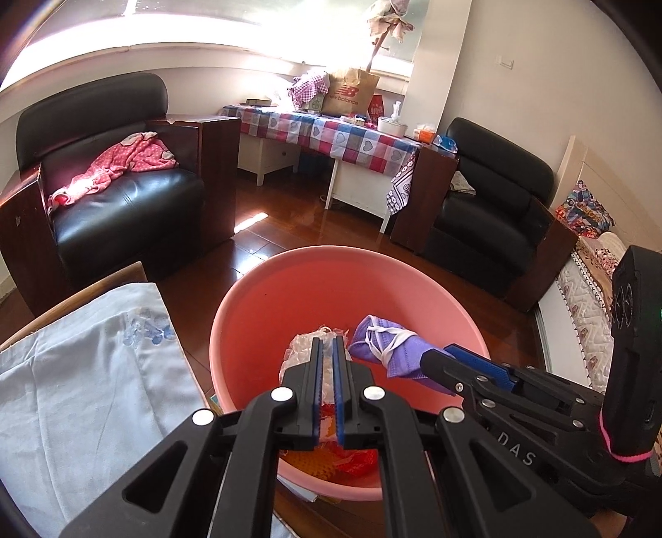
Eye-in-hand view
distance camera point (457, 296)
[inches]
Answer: 42.9 inches
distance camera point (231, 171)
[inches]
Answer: 33.6 inches
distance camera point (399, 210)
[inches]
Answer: 46.7 inches
